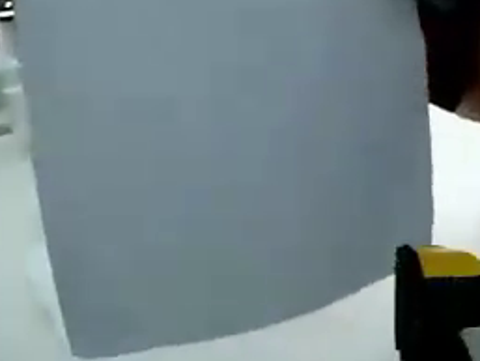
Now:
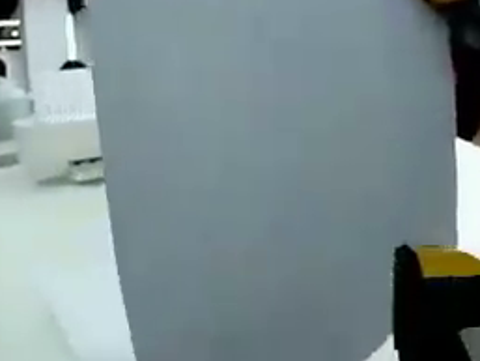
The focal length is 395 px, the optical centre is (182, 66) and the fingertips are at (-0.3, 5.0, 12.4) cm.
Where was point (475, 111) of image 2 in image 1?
[455, 82]
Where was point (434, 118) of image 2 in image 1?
[402, 85]
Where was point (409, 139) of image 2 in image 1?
[373, 111]
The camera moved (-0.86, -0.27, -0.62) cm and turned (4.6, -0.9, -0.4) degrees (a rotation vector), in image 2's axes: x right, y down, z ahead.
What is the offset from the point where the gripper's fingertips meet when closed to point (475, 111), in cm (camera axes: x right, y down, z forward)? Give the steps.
Match in image 1: (455, 82)
Lens distortion: too large to triangulate
Depth by eye ~ 21.9 cm
Right of the camera ~ 20.5 cm
Down from the camera ~ 3.1 cm
From the fingertips = (right, down, depth) - fingertips = (20.5, 3.1, 21.9) - (-0.3, 5.0, 12.4) = (20.8, -1.9, 9.5) cm
Between the fingers? no
